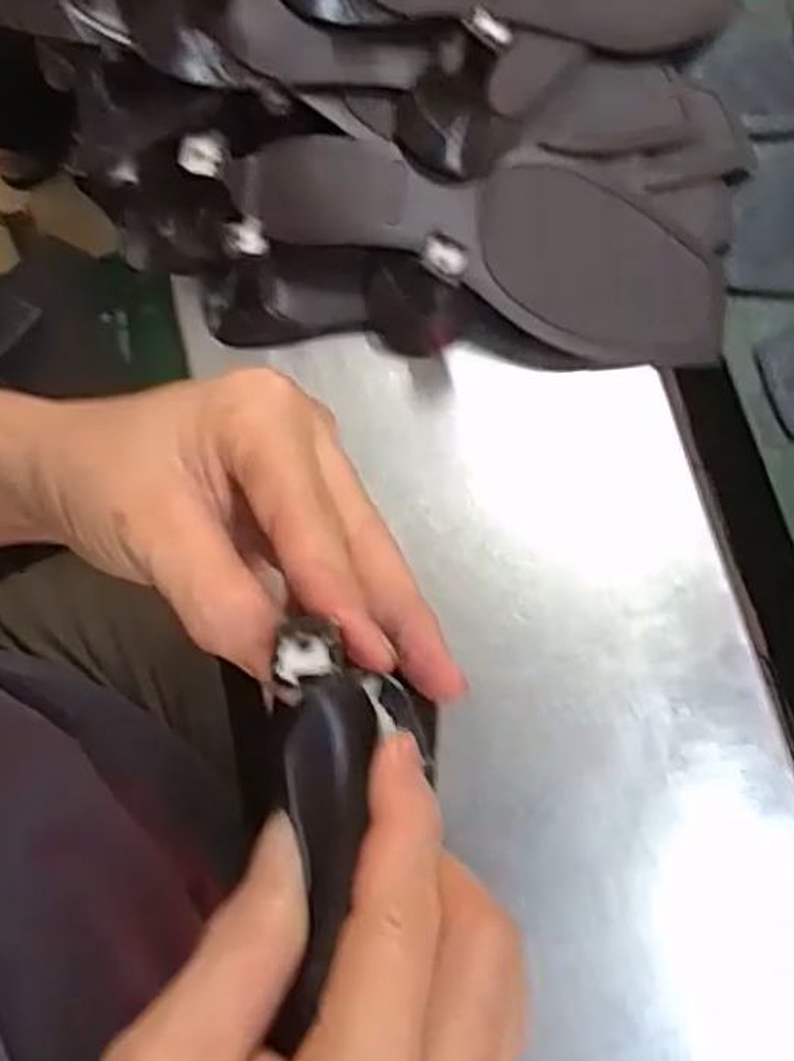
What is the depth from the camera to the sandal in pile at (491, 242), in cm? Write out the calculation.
Edges: (240, 161), (719, 347)
True size parallel to the image plane ~ 22.2 cm
Size in the image = sqrt((719 - 240)**2 + (347 - 161)**2) = 514 px
Focal length ~ 930 px
Depth = focal length * true size / size in the image = 930 * 22.2 / 514 = 40.2 cm
